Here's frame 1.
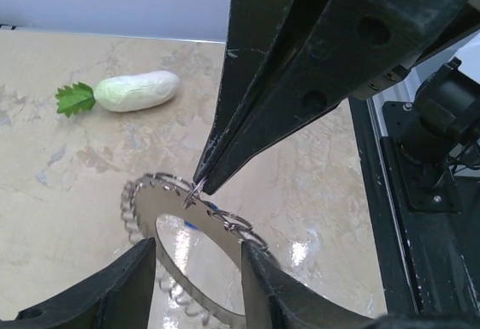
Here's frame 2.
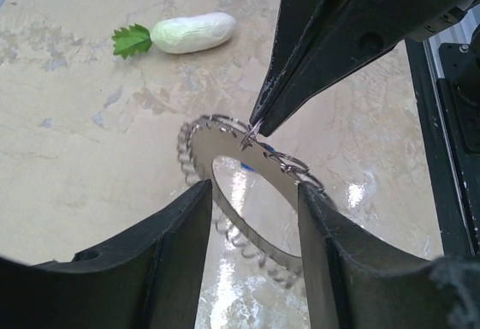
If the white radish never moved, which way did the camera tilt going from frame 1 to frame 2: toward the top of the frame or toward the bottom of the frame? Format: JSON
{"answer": "toward the bottom of the frame"}
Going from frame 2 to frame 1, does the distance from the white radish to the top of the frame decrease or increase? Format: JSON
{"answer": "increase"}
